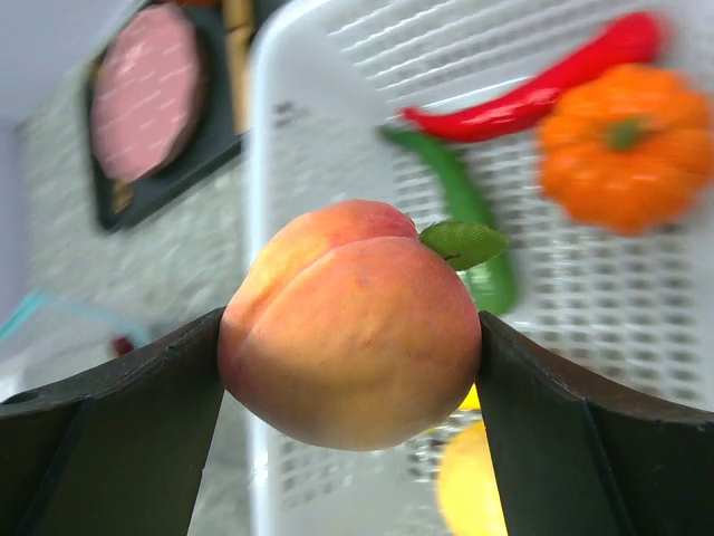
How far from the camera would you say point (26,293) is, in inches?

Looks like 28 inches.

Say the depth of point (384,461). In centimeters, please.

Depth: 30 centimeters.

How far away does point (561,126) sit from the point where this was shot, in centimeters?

The camera is 22 centimeters from point (561,126).

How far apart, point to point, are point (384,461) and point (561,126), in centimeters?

~24 centimeters

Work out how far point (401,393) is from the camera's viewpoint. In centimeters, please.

11 centimeters, roughly.

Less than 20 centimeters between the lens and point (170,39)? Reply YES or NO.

NO

